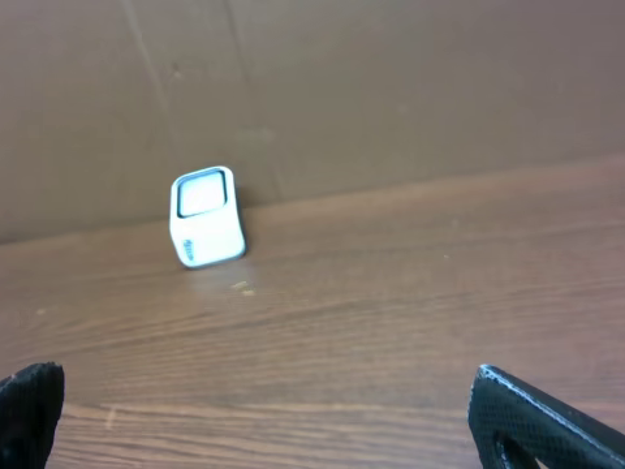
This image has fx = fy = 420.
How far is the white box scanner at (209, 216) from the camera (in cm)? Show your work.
True size ≈ 9.2 cm
Edge pixels: (170, 223), (238, 211)
Size in the image = sqrt((238 - 170)^2 + (223 - 211)^2) = 69 px
Depth = focal length * true size / size in the image = 420 * 9.2 / 69 = 56.0 cm
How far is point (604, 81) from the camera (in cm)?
50.3
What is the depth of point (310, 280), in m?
0.479
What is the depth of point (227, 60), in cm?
58.9
